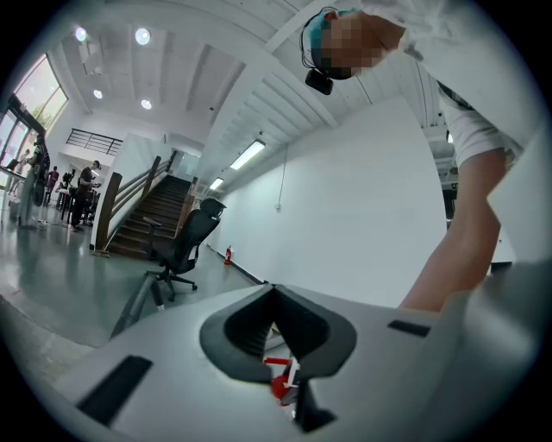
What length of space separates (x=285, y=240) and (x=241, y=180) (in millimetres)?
2526

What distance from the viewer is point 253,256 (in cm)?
228.5

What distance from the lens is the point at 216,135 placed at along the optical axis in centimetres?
192.5

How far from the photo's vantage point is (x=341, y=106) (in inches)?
50.12

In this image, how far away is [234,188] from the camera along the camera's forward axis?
3.885 meters

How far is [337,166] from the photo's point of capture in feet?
4.480

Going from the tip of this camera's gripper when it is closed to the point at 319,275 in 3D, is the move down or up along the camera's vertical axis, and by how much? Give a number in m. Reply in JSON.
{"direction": "down", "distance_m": 0.520}

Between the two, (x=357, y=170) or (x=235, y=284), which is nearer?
(x=357, y=170)

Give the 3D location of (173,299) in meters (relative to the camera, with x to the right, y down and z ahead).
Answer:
(-0.978, 0.747, 0.943)

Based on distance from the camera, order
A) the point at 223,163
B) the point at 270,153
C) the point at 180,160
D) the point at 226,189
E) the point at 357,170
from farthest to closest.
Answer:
the point at 180,160 > the point at 226,189 > the point at 223,163 > the point at 270,153 > the point at 357,170

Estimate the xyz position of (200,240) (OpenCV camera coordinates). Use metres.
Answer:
(-0.792, 0.202, 1.247)

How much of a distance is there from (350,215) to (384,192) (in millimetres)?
373

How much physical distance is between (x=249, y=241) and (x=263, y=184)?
117.5 centimetres

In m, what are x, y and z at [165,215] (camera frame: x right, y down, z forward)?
(-2.707, -0.143, 2.616)

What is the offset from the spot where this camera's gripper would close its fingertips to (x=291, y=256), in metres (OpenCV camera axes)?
(0.196, 0.401, 1.504)

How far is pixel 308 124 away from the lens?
1.725m

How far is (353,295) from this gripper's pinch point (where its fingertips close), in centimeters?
124.3

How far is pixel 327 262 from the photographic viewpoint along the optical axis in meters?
1.243

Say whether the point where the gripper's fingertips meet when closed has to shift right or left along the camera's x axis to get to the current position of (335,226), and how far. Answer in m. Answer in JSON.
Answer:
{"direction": "right", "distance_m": 0.604}

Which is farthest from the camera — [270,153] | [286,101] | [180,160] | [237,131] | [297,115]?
[180,160]

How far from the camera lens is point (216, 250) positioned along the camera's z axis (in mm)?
3950

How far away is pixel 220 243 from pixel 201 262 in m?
1.221

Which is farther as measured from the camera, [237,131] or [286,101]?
[237,131]

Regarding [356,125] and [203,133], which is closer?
[356,125]

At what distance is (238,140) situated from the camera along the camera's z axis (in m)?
2.253

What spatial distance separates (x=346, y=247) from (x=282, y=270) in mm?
900

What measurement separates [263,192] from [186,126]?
18.862ft
